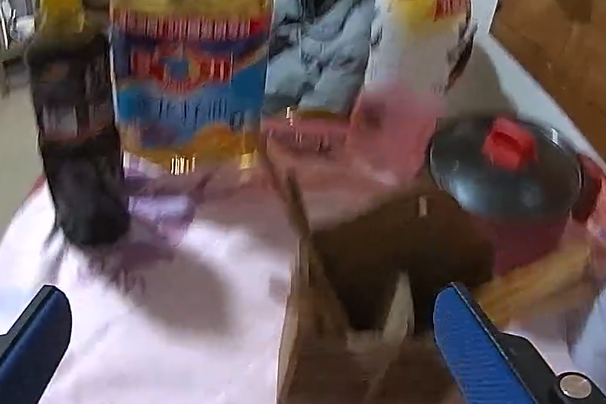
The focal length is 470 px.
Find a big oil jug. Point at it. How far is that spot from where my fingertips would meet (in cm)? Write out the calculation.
Where the fingertips would meet: at (253, 282), depth ≈ 13.1 cm
Big oil jug: at (192, 47), depth ≈ 41.6 cm
Ahead = object depth − fingertip depth = 41.6 − 13.1 = 28.5 cm
Right of the fingertips ≈ -5.6 cm
Down from the fingertips ≈ -13.9 cm
Straight-line distance = √(ahead² + right² + down²) = √(28.5² + (-5.6)² + (-13.9)²) = 32.2 cm
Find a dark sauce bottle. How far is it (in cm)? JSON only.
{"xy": [79, 130], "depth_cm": 37.3}
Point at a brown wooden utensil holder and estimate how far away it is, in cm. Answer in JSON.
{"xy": [367, 305], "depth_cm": 31.8}
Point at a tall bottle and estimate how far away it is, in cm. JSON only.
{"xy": [412, 47], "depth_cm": 44.4}
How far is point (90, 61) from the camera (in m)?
0.348
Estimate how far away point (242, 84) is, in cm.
45.4
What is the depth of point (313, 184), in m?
0.541
